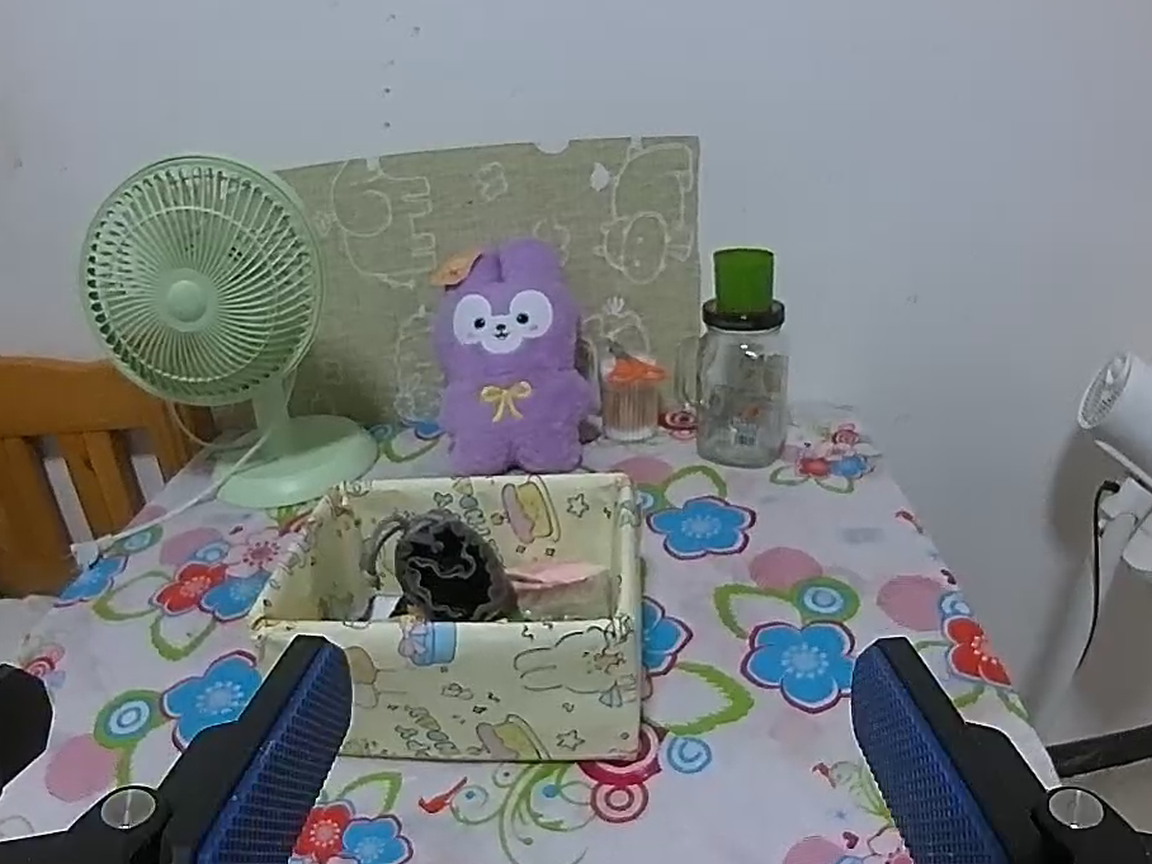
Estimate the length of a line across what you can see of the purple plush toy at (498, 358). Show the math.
Real span ~ 12.4 cm
Opposite edges: (439, 364), (574, 351)
Apparent span = sqrt((574 - 439)**2 + (364 - 351)**2) = 136 px
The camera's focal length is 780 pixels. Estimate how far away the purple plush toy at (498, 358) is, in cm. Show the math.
Depth = focal length * real span / apparent span = 780 * 12.4 / 136 = 71.1 cm
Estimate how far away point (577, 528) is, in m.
0.494
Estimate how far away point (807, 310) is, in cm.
77.5
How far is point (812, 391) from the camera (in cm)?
81.1
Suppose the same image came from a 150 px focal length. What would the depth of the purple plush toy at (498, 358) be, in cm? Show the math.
Depth = focal length * real span / apparent span = 150 * 12.4 / 136 = 13.7 cm
